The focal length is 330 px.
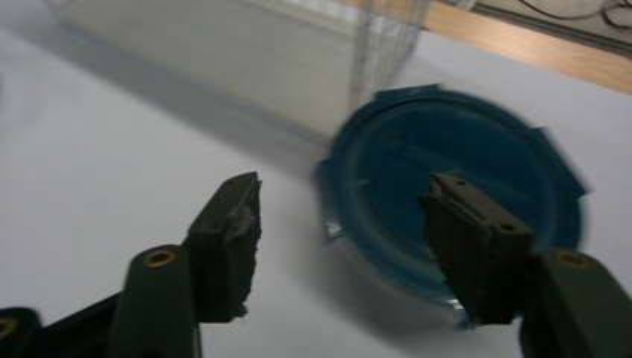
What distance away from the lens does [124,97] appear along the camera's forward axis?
324mm

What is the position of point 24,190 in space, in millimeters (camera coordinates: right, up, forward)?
(-243, -10, 269)

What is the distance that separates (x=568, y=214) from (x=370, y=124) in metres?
0.12

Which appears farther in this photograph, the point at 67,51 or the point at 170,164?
the point at 67,51

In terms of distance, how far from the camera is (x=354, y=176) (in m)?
0.20

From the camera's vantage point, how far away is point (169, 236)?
24.7 cm

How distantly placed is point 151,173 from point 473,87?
316 millimetres

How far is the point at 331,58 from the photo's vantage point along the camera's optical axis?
1.080 feet

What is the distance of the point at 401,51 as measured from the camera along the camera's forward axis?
343mm

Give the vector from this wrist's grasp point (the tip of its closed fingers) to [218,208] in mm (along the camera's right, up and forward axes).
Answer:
(-33, -1, -33)

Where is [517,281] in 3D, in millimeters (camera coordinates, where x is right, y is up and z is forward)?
(45, -23, 72)

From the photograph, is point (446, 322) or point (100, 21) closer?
point (446, 322)

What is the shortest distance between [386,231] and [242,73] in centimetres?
22.1

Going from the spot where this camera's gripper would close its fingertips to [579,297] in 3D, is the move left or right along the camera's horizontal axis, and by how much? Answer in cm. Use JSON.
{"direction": "right", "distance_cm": 3.8}

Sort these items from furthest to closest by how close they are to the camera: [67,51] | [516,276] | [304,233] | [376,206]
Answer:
[67,51] → [304,233] → [376,206] → [516,276]

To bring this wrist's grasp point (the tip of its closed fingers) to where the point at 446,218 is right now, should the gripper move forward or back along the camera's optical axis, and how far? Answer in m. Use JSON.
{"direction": "back", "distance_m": 0.024}

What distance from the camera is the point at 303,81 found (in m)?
0.31

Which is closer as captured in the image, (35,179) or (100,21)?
(35,179)

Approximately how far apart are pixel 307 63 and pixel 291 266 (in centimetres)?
20.1

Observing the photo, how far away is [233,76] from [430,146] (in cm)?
20.2

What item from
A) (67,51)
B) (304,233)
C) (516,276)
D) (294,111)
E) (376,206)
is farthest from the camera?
(67,51)

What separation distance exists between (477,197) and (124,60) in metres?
0.39

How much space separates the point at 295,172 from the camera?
276 millimetres

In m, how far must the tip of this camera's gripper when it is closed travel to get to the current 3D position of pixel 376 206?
0.09

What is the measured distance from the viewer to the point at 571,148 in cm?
28.8

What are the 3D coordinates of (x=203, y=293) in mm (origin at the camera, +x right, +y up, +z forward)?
(-25, -26, 73)

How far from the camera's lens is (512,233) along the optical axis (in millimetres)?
69
